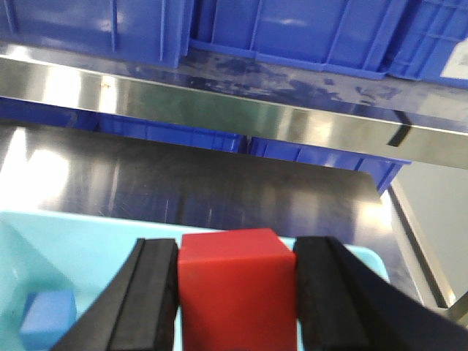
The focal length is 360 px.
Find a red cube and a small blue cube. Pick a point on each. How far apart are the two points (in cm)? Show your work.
Red cube: pixel (238, 281), depth ≈ 10.0 cm
Small blue cube: pixel (49, 314), depth ≈ 28.7 cm
Offset across the image ≈ 17.0 cm
Depth offset = 28.7 − 10.0 = 18.7 cm
Distance = √(offset across the image² + depth offset²) = √(17.0² + 18.7²) = 25.3 cm
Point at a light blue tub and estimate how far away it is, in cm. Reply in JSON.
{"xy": [53, 250], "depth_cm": 30.5}
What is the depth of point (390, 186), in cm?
116.3
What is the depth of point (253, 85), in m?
0.510
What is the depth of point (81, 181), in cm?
44.8
